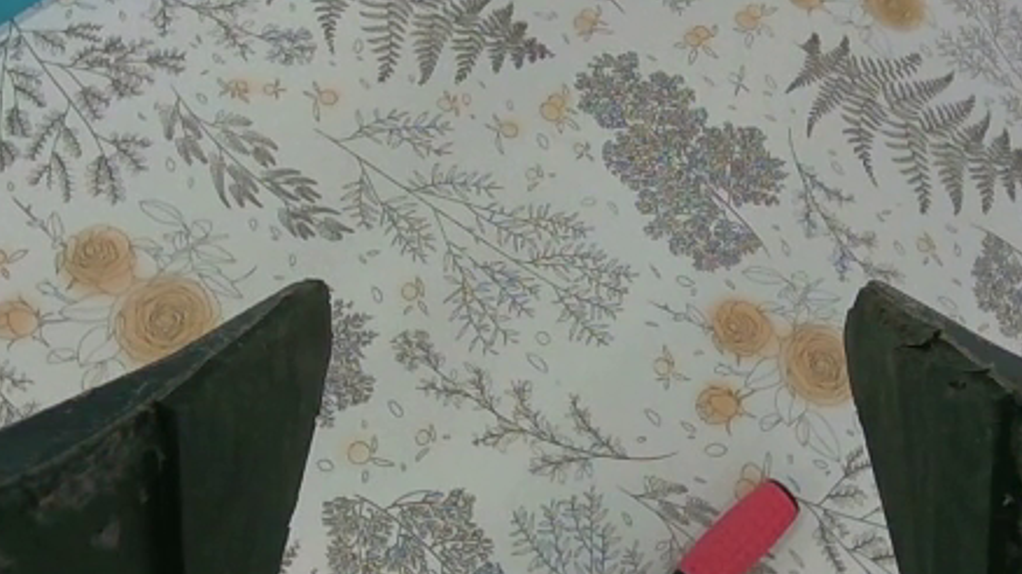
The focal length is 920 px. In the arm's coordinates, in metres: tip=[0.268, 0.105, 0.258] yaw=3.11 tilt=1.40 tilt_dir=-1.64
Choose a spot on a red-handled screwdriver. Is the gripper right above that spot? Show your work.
Red-handled screwdriver: at (759, 519)
Going straight down, the gripper lands at: (459, 542)
Offset right in the image ≈ 0.118 m
Offset up in the image ≈ 0.009 m
Image right, in the arm's axes = (cos(yaw), sin(yaw)) = (cos(3.11), sin(3.11)) = (-1.000, 0.032)
Image up, in the arm's axes = (-sin(yaw), cos(yaw)) = (-0.032, -1.000)
Move = offset right × image right + offset up × image up = 0.118 × (-1.000, 0.032) + 0.009 × (-0.032, -1.000) = (-0.118, -0.005) m
Goal = tip + move = (0.268, 0.105) + (-0.118, -0.005) = (0.150, 0.100) m
Distance to move = √((-0.118)² + (-0.005)²) = 0.118 m
Lined up (within 0.02 m)? 0.118 ≥ 0.02, so no
